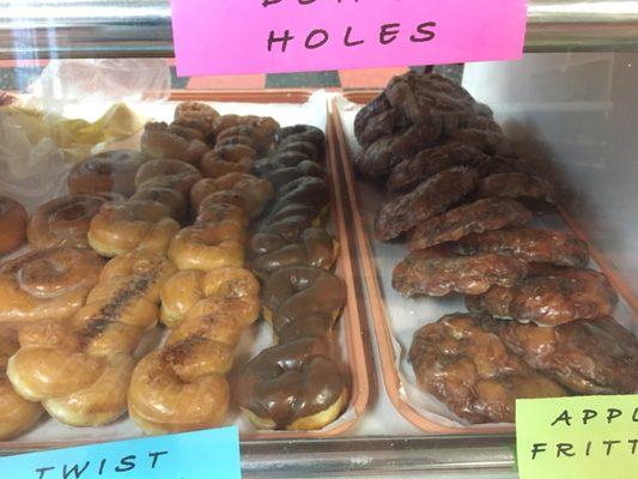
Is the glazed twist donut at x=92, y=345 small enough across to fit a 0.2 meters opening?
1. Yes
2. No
1
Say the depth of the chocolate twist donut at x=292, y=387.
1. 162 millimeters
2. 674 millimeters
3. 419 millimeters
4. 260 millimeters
2
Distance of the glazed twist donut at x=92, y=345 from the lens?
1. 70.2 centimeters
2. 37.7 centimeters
1
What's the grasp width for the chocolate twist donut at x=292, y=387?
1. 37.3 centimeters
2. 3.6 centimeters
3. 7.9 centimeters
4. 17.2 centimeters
3
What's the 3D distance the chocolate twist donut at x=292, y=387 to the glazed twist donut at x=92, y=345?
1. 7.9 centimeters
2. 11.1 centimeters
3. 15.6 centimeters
3
